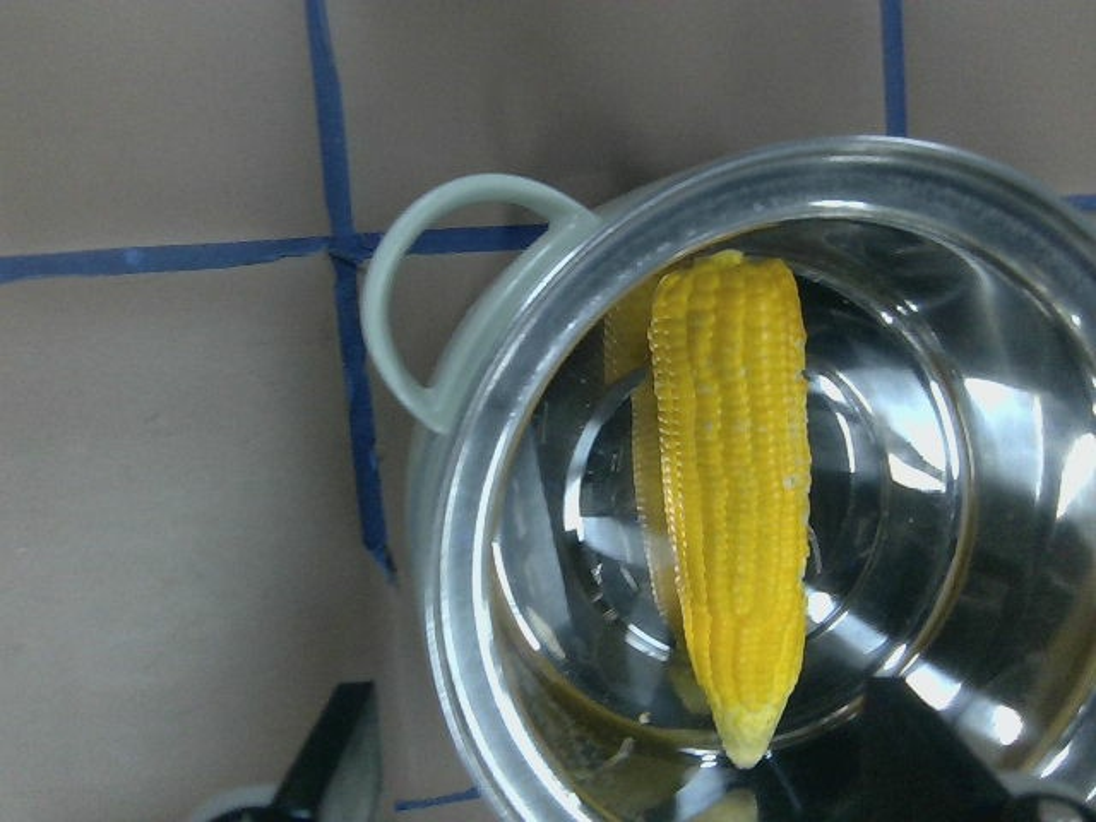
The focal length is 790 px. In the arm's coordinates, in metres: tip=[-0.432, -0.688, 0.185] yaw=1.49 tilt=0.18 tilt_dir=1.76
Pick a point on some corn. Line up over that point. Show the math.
Corn: pixel (728, 338)
Going straight down, the gripper lands at: (525, 544)
Error right in the image ≈ 0.054 m
Error up in the image ≈ 0.074 m
Image right, in the arm's axes = (cos(yaw), sin(yaw)) = (cos(1.49), sin(1.49)) = (0.081, 0.997)
Image up, in the arm's axes = (-sin(yaw), cos(yaw)) = (-0.997, 0.081)
Move = error right × image right + error up × image up = 0.054 × (0.081, 0.997) + 0.074 × (-0.997, 0.081) = (-0.069, 0.060) m
New position = tip + move = (-0.432, -0.688) + (-0.069, 0.060) = (-0.501, -0.628) m
Distance to move = √((-0.069)² + 0.060²) = 0.091 m
Already lined up (within 0.02 m)? 0.091 ≥ 0.02, so no
